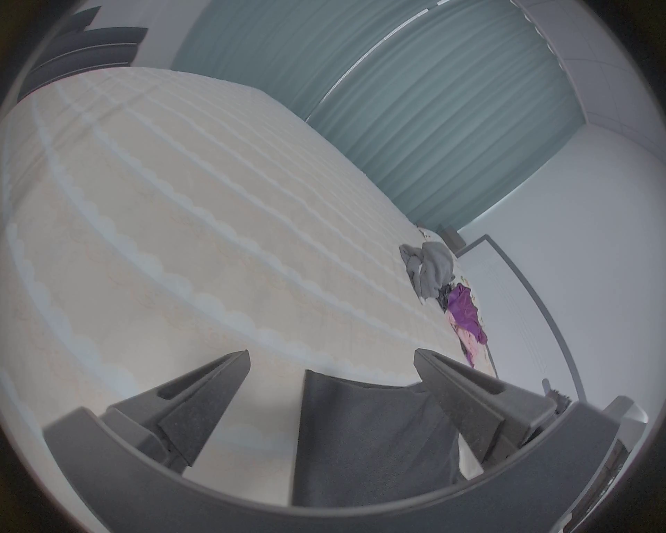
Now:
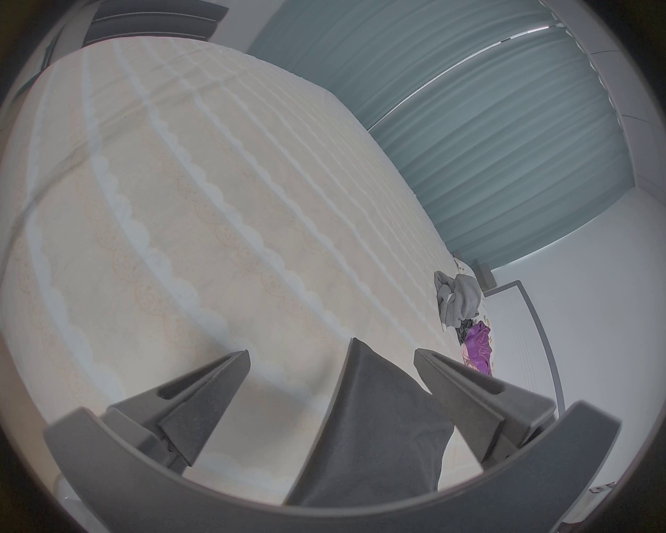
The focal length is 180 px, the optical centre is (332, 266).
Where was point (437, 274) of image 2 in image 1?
[402, 247]
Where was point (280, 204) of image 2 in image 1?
[186, 216]
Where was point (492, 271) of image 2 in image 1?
[458, 231]
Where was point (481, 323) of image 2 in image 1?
[459, 285]
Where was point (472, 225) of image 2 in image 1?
[429, 191]
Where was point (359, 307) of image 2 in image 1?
[308, 312]
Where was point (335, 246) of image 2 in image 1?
[264, 247]
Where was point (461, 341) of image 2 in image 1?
[444, 309]
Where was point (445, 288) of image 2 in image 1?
[414, 260]
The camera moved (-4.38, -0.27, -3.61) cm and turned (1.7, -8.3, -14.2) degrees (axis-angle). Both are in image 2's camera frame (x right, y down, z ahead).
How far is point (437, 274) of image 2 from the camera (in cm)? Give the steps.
Match in image 1: (402, 247)
Lens distortion: too large to triangulate
Estimated depth ≈ 55.1 cm
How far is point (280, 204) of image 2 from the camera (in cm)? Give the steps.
Match in image 1: (186, 216)
Lens distortion: too large to triangulate
Estimated depth ≈ 19.6 cm
